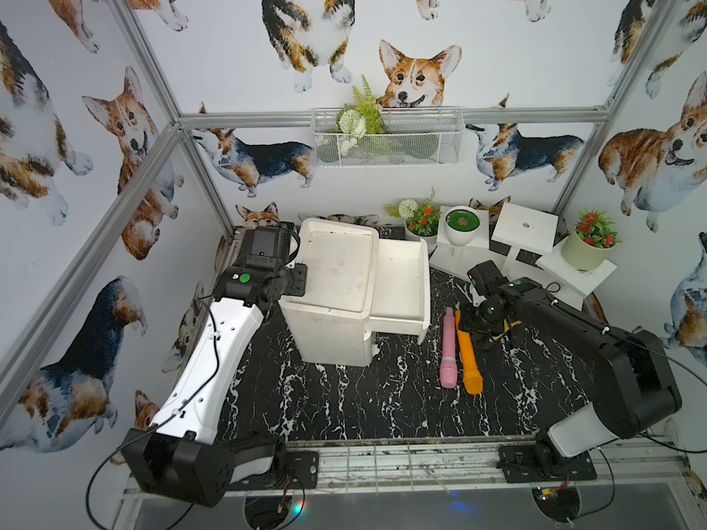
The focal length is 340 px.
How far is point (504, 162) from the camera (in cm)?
109.1
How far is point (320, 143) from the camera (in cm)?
90.8
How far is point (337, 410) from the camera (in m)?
0.839
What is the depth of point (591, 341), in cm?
49.5
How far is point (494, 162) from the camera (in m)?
1.092
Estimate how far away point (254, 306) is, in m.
0.488
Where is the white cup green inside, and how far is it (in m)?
(461, 224), 0.926 m
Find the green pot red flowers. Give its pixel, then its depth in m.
(585, 249), 0.844 m
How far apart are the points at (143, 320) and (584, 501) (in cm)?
105.4
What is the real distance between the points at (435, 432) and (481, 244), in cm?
51.2
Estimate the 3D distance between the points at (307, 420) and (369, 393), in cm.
16.3
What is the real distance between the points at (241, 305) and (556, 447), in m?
0.629
